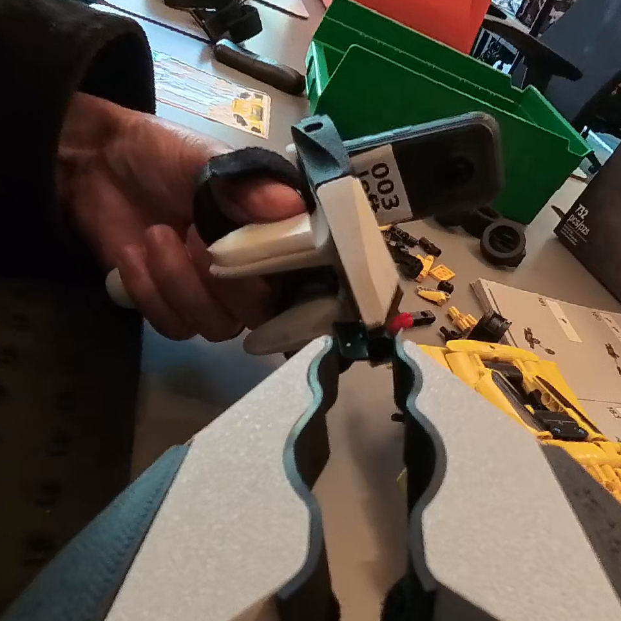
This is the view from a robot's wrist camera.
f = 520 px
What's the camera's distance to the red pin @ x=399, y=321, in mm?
156 mm
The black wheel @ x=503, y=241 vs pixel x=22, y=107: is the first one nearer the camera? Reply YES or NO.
NO
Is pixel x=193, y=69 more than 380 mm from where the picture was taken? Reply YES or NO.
YES
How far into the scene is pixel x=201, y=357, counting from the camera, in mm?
288 mm
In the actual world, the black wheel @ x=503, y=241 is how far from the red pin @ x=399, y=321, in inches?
15.9 in
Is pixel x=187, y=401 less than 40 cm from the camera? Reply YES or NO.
YES
